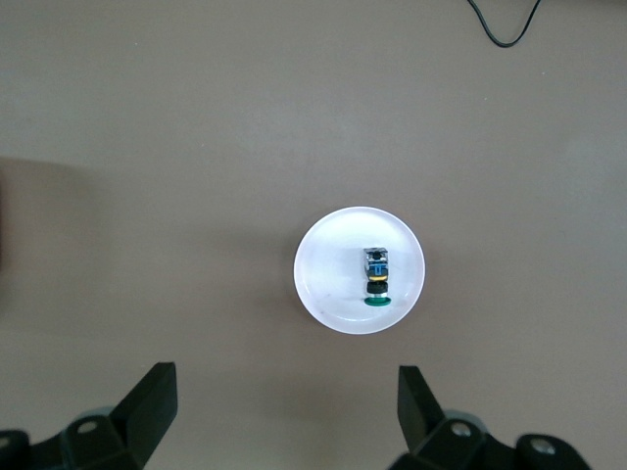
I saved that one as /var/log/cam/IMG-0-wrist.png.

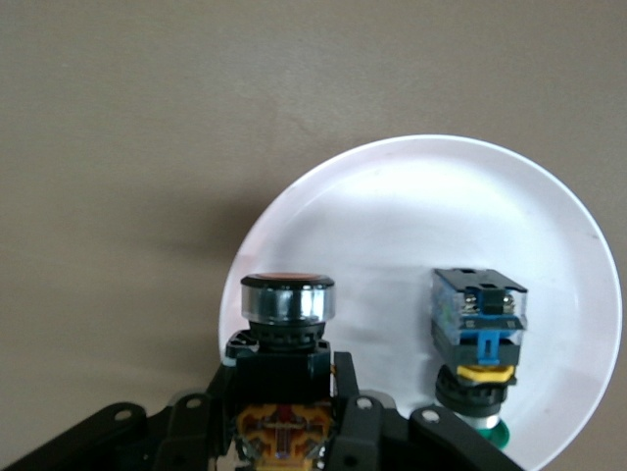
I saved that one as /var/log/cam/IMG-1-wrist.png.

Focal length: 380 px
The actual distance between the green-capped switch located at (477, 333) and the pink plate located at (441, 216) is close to five centimetres.
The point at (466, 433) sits ten centimetres from the camera.
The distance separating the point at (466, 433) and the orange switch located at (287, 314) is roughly six centimetres.
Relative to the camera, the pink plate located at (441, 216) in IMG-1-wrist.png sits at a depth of eighteen centimetres.
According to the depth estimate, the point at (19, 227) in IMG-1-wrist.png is eighteen centimetres from the camera.
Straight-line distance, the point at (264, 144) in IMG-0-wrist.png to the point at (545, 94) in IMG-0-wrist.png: forty centimetres.
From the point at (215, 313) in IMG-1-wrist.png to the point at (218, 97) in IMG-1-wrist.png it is eleven centimetres.
